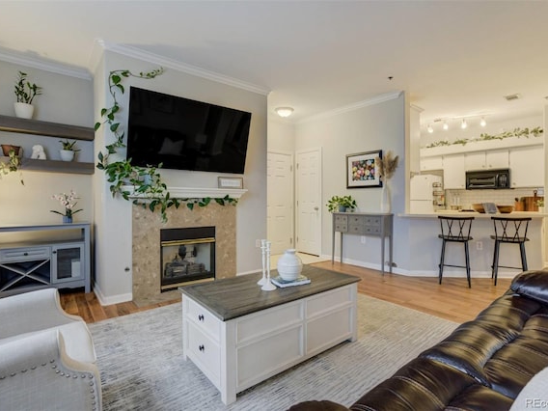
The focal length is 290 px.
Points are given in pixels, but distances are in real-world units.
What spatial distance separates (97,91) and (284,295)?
3341 millimetres

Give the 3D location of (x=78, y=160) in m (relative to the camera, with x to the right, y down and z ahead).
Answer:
(-2.53, -0.58, 3.83)

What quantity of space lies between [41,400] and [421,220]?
4.60m

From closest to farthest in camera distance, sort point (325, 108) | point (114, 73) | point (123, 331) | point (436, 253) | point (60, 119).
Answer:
point (123, 331) < point (114, 73) < point (60, 119) < point (436, 253) < point (325, 108)

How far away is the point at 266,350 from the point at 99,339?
1512 mm

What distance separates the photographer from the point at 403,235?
4.50m

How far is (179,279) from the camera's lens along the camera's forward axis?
3687 mm

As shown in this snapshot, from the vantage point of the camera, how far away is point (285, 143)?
242 inches

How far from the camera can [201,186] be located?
150 inches

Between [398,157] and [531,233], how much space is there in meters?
2.15

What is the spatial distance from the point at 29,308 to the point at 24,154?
110 inches

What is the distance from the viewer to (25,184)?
3570 mm

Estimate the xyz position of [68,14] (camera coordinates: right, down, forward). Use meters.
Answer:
(-1.84, -1.71, 2.65)

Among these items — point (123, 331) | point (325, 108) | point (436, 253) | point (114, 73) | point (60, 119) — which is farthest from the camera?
point (325, 108)

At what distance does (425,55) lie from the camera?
333 centimetres

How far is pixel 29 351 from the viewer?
105 centimetres

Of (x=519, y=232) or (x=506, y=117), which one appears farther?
(x=506, y=117)

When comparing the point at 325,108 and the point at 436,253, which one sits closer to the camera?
the point at 436,253

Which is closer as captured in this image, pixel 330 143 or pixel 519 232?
pixel 519 232

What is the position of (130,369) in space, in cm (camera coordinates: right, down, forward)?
(-96, 109, 197)

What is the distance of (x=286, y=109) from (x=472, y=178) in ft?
13.5

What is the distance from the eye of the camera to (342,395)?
169 centimetres

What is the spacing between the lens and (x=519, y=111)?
5.36 m
